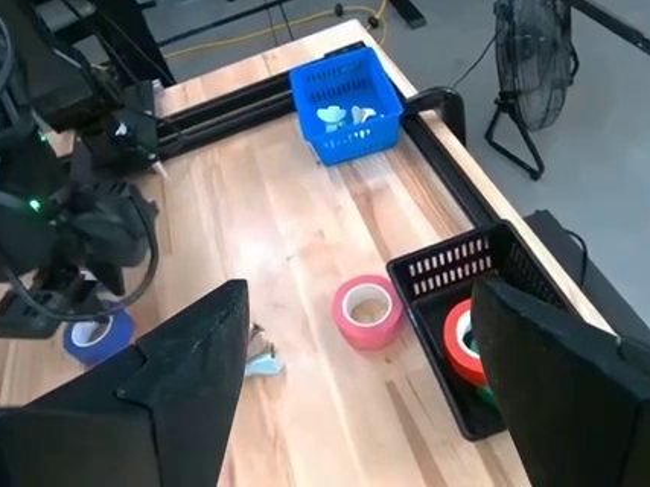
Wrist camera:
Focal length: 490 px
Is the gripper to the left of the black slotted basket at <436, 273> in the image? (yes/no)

yes

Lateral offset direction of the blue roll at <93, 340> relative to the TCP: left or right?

left

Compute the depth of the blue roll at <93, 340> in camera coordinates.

475mm

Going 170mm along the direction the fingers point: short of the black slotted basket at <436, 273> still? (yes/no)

yes

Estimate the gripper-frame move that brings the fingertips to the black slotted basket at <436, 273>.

92mm right, 146mm down, 290mm forward

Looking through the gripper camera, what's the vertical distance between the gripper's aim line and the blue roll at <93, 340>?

228mm down

